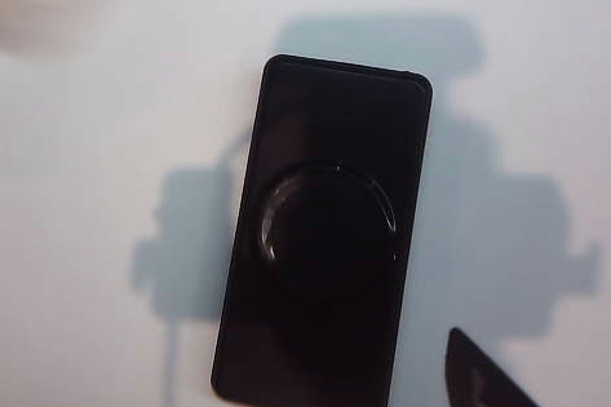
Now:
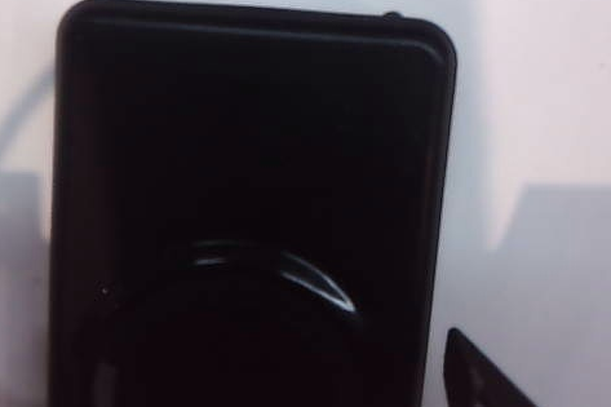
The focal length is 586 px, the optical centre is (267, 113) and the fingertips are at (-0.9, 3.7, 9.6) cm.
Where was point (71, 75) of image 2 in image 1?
[269, 85]
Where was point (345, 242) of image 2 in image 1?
[381, 160]
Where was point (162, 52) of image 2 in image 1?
[308, 77]
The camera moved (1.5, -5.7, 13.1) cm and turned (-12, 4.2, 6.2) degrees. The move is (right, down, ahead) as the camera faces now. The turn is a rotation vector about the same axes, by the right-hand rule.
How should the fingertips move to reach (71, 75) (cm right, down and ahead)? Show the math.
Same point in image 1: (269, 85)
Lens distortion: small
Corrected for the turn = (269, 85) rotated by (12, -4.2, -6.2) degrees = (215, -39)
Shift in x = 215 - 71 = 144 px
Pixels from centre = 215 - 267 = -52 px
Depth = (focal length * move right - pixels from centre * move ahead) / shift = (586 * 1.5 - (-52) * 13.1) / 144 = (879 - (-681.2)) / 144 = 1560.2 / 144 = 10.8 cm
Right of the camera = (x - centre x) * depth / focal length = (71 - 267) * 10.8 / 586 = -3.6 cm
Down from the camera = (y - centre y) * depth / focal length = (75 - 113) * 10.8 / 586 = -0.7 cm
From the fingertips = (right, down, depth) - fingertips = (-3.6, -0.7, 10.8) - (-0.9, 3.7, 9.6) = (-2.7, -4.4, 1.2) cm
Between the fingers? no
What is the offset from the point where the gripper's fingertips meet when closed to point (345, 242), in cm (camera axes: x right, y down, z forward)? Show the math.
Same point in image 1: (381, 160)
Lens distortion: small
Corrected for the turn = (381, 160) rotated by (12, -4.2, -6.2) degrees = (335, 27)
Shift in y = 27 - 242 = -215 px
Pixels from centre = 27 - 113 = -86 px
Depth = (focal length * move down - pixels from centre * move ahead) / shift = (586 * (-5.7) - (-86) * 13.1) / (-215) = (-3340.2 - (-1126.6)) / (-215) = -2213.6 / (-215) = 10.3 cm
Right of the camera = (x - centre x) * depth / focal length = (345 - 267) * 10.3 / 586 = 1.4 cm
Down from the camera = (y - centre y) * depth / focal length = (242 - 113) * 10.3 / 586 = 2.3 cm
From the fingertips = (right, down, depth) - fingertips = (1.4, 2.3, 10.3) - (-0.9, 3.7, 9.6) = (2.3, -1.4, 0.7) cm
Between the fingers? maybe
